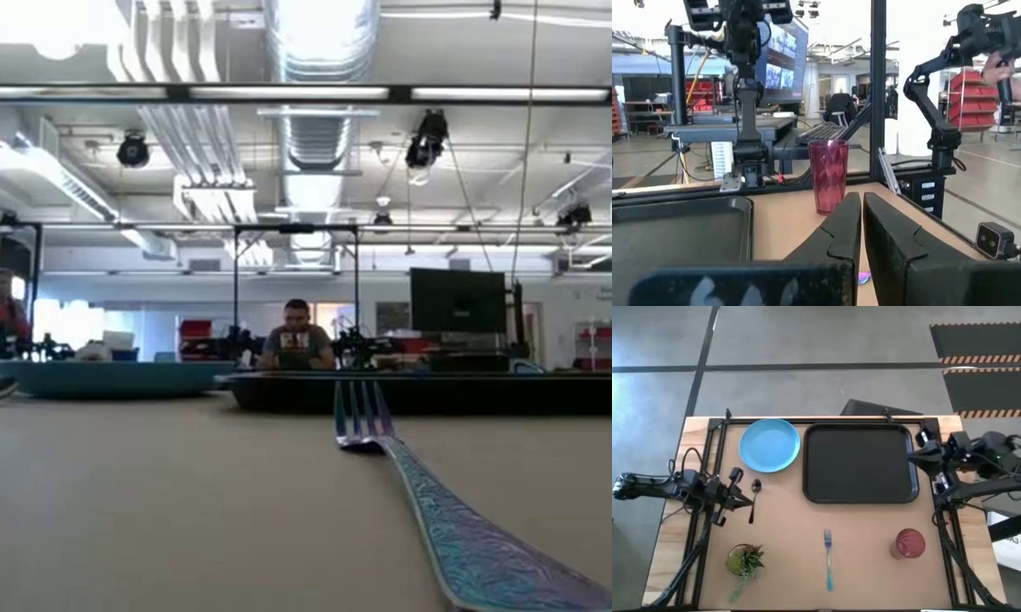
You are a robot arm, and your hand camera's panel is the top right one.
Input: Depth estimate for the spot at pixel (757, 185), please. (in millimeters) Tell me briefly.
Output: From the lens, the spot at pixel (757, 185) is about 704mm away.
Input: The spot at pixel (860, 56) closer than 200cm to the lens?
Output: No.
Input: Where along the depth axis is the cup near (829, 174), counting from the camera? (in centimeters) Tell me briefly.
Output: In camera coordinates, the cup near (829, 174) has a depth of 54.6cm.
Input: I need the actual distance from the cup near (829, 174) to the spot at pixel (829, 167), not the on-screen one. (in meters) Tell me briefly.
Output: The cup near (829, 174) and the spot at pixel (829, 167) are 0.014m apart.
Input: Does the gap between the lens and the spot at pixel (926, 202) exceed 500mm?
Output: Yes.
